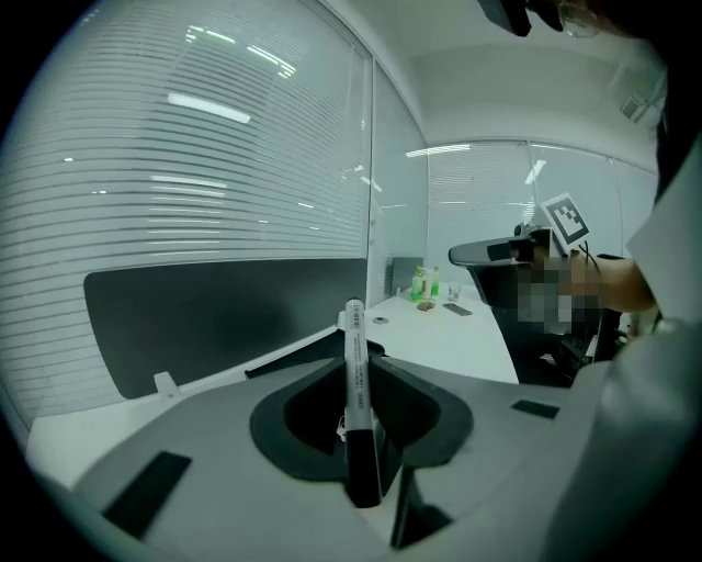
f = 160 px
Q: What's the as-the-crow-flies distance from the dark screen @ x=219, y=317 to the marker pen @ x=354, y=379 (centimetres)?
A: 32.3 centimetres
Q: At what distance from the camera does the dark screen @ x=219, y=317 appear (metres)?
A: 0.276 metres
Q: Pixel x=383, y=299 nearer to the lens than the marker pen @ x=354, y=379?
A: no
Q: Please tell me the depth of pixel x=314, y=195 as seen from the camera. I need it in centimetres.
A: 47.5 centimetres
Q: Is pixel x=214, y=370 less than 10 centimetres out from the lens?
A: no
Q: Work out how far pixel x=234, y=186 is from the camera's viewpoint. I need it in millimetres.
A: 288 millimetres
